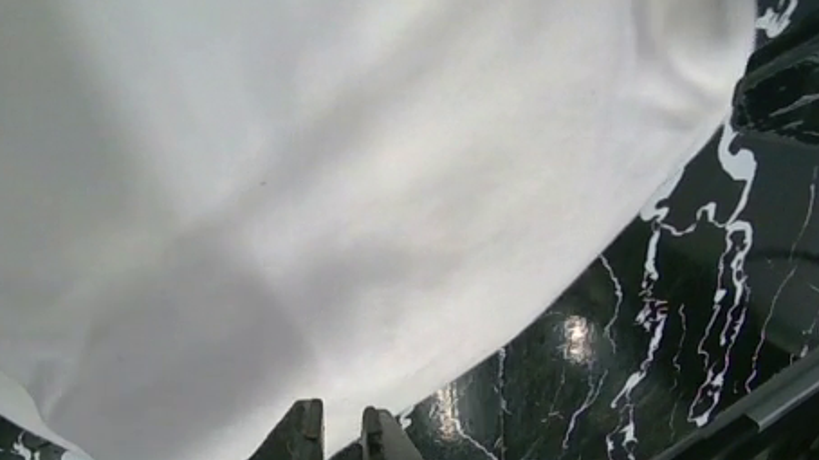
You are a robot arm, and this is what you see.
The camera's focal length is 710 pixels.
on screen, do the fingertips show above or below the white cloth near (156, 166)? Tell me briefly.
In the photo, the fingertips are below the white cloth near (156, 166).
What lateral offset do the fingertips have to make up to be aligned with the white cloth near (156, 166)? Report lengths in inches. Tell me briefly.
About 1.7 inches left.
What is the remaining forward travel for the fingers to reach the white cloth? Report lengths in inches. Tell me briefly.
Approximately 1.8 inches.
